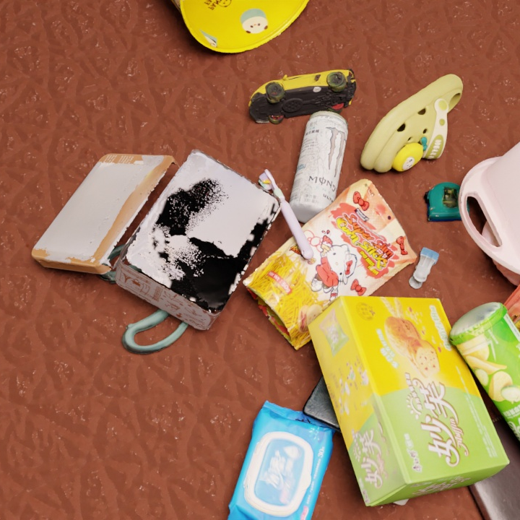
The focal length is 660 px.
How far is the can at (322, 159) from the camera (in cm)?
87.8
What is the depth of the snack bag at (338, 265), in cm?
81.8
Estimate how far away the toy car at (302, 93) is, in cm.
91.4
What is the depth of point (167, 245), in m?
0.73
